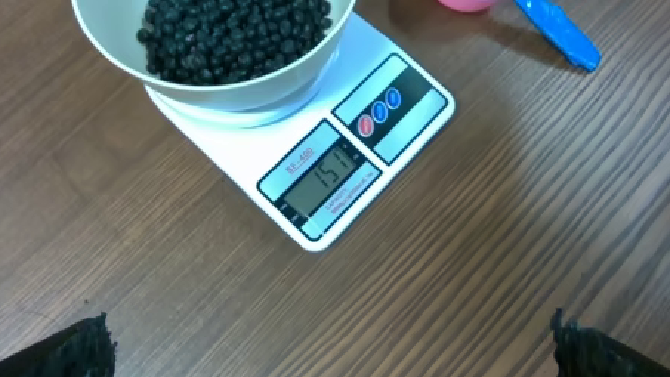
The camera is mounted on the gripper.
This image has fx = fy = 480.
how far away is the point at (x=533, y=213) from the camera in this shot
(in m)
0.335 metres
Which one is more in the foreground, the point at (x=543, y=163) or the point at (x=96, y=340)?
the point at (x=96, y=340)
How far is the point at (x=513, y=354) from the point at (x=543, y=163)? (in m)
0.136 metres
